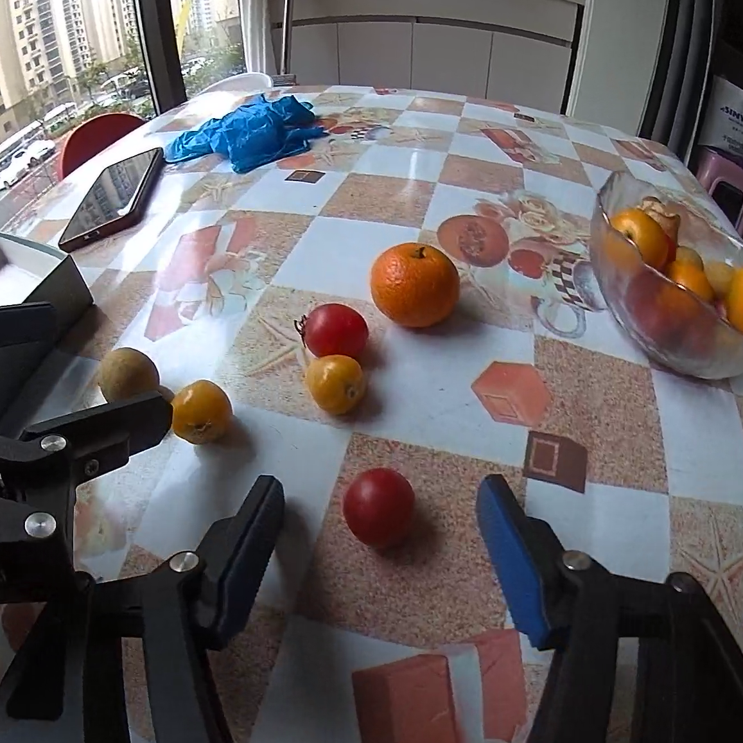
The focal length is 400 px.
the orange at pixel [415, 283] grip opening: 36 mm
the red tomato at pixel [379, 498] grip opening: 20 mm
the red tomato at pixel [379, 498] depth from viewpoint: 106 mm
